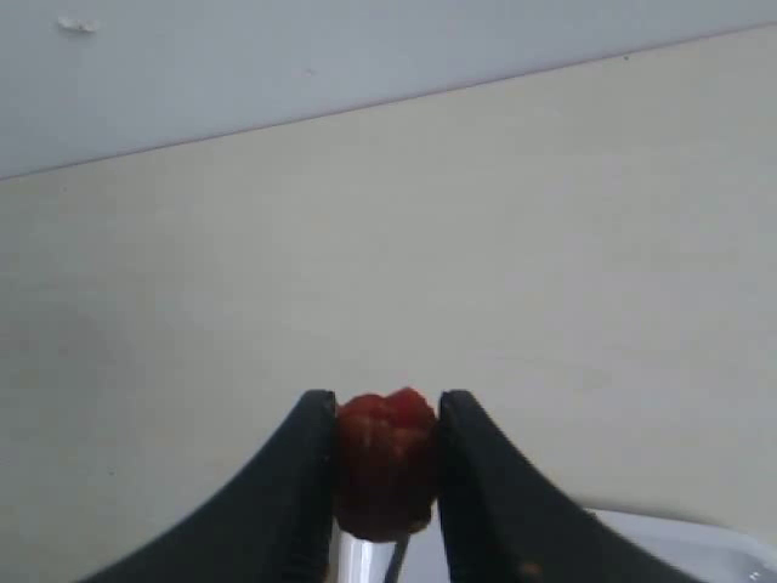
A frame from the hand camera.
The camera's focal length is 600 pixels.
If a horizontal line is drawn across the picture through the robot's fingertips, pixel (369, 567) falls below it.
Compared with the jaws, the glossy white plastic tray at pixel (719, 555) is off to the right.
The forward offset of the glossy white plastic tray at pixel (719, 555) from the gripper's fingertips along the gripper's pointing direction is 7.3 cm.
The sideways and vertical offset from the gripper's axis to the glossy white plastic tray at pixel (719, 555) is 12.7 cm to the right and 11.0 cm down.
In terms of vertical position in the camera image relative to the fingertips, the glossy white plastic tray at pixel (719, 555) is further down.
